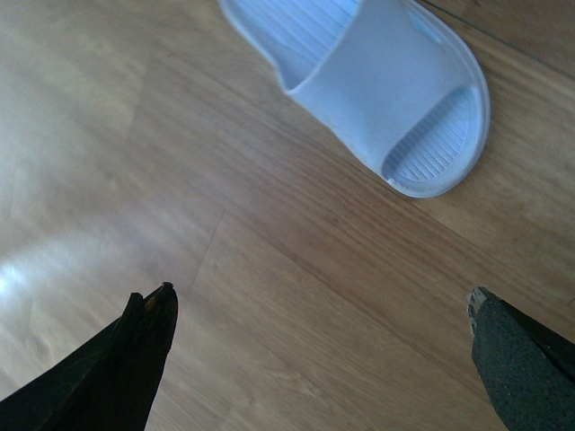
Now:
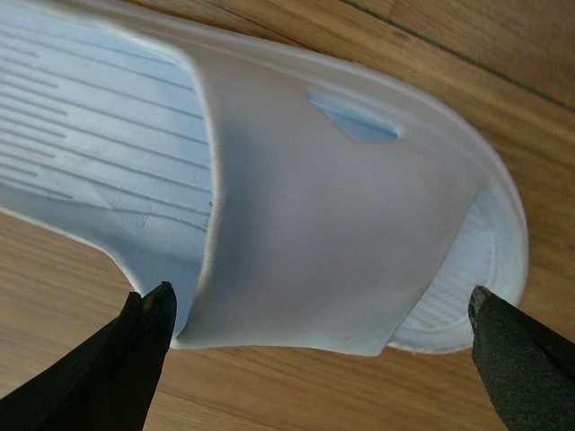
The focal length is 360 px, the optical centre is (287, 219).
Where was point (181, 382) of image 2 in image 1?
[309, 255]
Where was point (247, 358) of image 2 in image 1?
[355, 237]
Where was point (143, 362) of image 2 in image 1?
on the gripper
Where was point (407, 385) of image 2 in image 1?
[466, 269]
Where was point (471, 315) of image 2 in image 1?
on the gripper
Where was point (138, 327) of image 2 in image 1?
on the gripper
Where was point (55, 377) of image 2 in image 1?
on the gripper
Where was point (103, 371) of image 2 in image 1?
on the gripper
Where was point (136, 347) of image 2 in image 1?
on the gripper
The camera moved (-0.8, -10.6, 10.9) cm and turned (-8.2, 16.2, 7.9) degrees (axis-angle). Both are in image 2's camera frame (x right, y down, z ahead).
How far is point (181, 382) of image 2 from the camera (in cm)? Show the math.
Match in image 1: (309, 255)
Lens distortion: small
With the camera's turn undone = (309, 255) rotated by (8.2, -16.2, -7.9) degrees = (207, 207)
Shift in y = 207 - 382 = -175 px
Pixels from centre = 207 - 219 = -12 px
Depth = (focal length × move down - pixels from centre × move ahead) / shift = (360 × (-10.6) - (-12) × 10.9) / (-175) = (-3816 - (-130.8)) / (-175) = -3685.2 / (-175) = 21.1 cm
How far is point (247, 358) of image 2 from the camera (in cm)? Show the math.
Match in image 1: (355, 237)
Lens distortion: small
With the camera's turn undone = (355, 237) rotated by (8.2, -16.2, -7.9) degrees = (251, 183)
Shift in y = 183 - 358 = -175 px
Pixels from centre = 183 - 219 = -36 px
Depth = (focal length × move down - pixels from centre × move ahead) / shift = (360 × (-10.6) - (-36) × 10.9) / (-175) = (-3816 - (-392.4)) / (-175) = -3423.6 / (-175) = 19.6 cm
